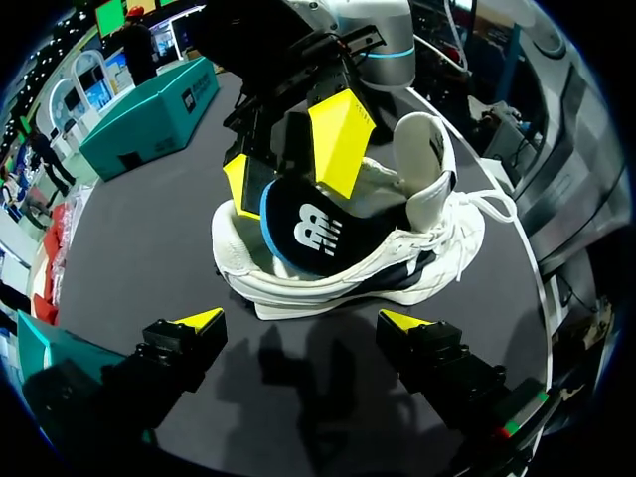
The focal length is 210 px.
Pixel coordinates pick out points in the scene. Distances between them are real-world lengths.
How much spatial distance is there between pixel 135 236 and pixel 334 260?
329 millimetres

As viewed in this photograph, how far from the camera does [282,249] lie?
105 mm

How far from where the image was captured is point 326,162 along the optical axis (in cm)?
7.4

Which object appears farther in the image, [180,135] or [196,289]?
[180,135]

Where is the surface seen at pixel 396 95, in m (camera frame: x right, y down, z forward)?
(0.239, -0.404, 0.463)

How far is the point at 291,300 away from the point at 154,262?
222mm

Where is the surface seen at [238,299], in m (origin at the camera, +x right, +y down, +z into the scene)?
(-0.080, 0.067, 0.211)

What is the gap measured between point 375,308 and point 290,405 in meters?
0.134

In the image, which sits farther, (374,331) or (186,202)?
(186,202)

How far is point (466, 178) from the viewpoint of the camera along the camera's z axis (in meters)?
0.300

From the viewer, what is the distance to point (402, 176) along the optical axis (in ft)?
0.458

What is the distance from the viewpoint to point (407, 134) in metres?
0.107

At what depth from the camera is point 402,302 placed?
0.193m

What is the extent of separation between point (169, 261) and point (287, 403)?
0.737 feet

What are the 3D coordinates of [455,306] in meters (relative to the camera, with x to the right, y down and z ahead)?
(0.170, 0.081, 0.197)

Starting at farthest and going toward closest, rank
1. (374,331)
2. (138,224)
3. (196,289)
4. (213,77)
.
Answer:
(213,77) → (138,224) → (196,289) → (374,331)

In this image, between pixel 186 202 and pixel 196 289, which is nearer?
pixel 196 289

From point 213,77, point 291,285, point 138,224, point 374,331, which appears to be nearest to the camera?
point 291,285

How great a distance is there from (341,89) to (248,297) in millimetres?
150

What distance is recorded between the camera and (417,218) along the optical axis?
108mm

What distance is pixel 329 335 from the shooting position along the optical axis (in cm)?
19.3

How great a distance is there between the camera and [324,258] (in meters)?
0.123

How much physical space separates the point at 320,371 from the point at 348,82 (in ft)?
0.731
